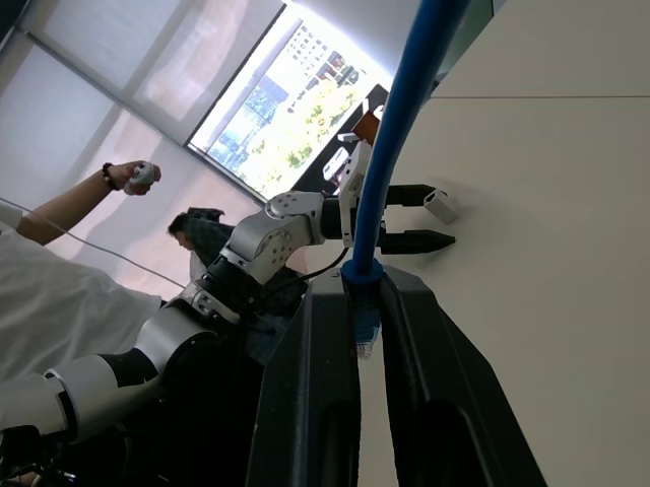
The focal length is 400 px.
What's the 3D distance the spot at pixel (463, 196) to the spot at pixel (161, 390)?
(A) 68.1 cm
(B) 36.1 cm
B
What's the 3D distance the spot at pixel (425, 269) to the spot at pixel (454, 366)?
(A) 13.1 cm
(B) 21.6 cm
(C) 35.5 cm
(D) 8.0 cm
C
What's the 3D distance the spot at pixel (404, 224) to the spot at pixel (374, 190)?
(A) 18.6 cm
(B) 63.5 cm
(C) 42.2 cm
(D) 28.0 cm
C
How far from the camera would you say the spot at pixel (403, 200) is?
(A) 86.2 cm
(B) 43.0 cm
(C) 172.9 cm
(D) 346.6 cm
B
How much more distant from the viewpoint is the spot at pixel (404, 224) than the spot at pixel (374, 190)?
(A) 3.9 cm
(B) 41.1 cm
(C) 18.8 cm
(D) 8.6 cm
B
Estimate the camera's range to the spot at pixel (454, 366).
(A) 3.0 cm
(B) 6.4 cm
B
